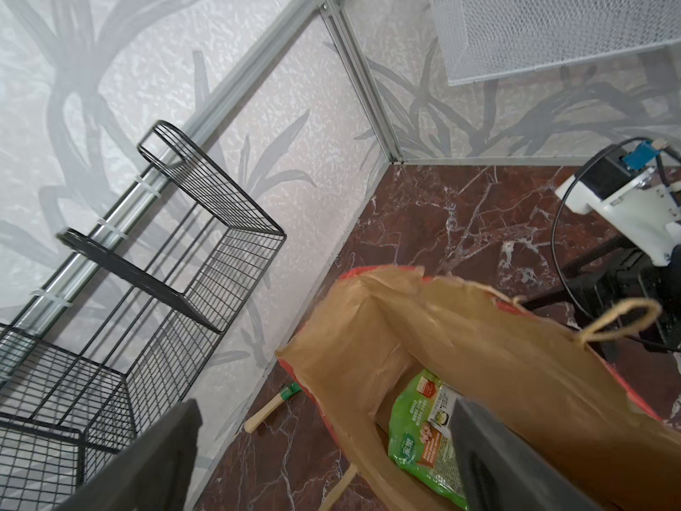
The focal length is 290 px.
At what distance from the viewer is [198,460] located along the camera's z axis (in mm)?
551

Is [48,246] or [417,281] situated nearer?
[417,281]

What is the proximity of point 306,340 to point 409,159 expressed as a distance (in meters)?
0.658

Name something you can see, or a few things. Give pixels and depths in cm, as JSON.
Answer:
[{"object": "wooden handle", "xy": [271, 409], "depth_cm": 53.3}]

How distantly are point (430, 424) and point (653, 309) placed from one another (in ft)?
0.870

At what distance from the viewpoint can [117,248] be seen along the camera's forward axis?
1.279ft

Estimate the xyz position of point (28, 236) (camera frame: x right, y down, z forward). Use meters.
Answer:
(-0.382, -0.022, 0.327)

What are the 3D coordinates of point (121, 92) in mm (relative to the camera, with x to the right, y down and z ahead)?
(-296, -206, 367)

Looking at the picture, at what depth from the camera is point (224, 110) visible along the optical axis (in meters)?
0.432

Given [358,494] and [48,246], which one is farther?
[358,494]

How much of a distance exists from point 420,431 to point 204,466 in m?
0.454

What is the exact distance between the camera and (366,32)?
23.00 inches

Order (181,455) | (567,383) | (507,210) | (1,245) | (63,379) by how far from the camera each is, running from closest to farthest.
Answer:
(181,455), (567,383), (1,245), (63,379), (507,210)

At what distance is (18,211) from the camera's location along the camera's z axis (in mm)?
318

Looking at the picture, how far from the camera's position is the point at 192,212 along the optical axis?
45.1 cm

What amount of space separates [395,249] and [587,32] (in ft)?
1.326

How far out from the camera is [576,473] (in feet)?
0.988

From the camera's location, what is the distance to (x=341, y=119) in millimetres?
664
